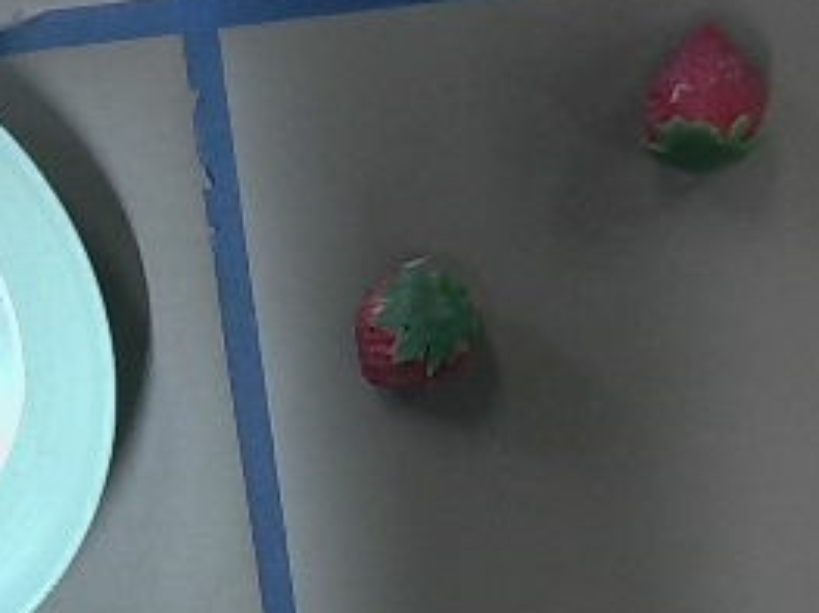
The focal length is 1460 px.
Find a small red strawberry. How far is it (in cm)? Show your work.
Location: (705, 101)
Edge pixels: (668, 159), (745, 57)
Apparent span = sqrt((745 - 668)**2 + (159 - 57)**2) = 128 px
Real span ~ 3.1 cm
Distance from the camera = focal length * real span / apparent span = 1460 * 3.1 / 128 = 35.4 cm
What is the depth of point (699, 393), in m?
0.416
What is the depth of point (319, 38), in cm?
38.5
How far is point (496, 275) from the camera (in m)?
0.405
